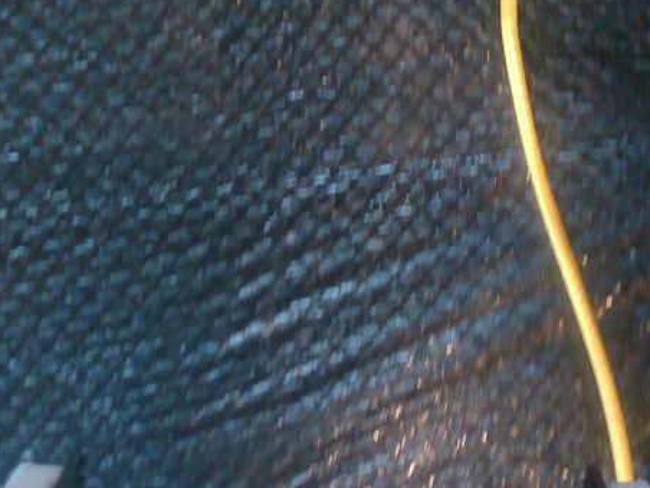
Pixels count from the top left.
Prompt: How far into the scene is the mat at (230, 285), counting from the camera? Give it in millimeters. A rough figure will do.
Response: about 351 mm

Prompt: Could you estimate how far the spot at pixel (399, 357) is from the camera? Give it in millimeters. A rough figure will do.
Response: about 351 mm

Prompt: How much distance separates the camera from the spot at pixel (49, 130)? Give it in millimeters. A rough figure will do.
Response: about 347 mm

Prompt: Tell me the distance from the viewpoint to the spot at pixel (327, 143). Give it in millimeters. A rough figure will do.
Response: about 344 mm

